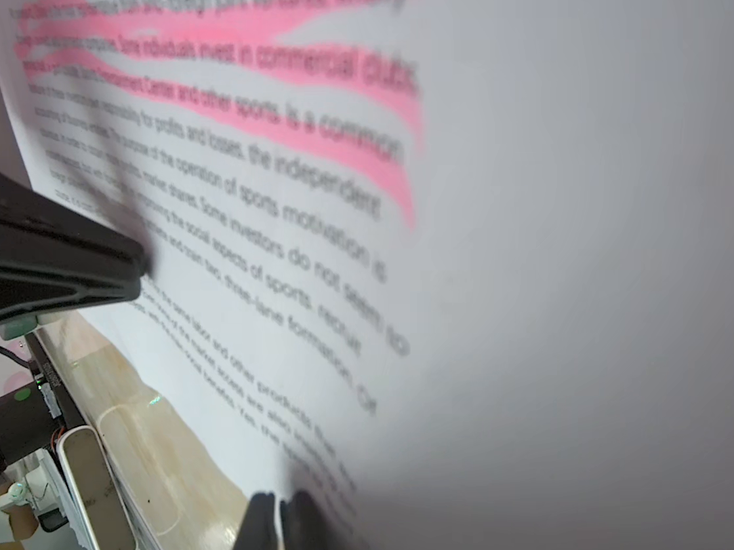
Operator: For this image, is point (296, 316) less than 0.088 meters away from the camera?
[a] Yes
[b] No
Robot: [a]
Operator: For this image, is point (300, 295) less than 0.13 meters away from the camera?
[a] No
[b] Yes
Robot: [b]
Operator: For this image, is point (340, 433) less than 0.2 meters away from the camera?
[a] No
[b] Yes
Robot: [b]
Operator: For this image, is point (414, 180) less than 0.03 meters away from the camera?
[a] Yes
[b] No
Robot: [b]
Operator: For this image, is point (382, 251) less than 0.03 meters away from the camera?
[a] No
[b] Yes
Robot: [a]
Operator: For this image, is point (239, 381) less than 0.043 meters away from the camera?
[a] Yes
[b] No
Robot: [b]
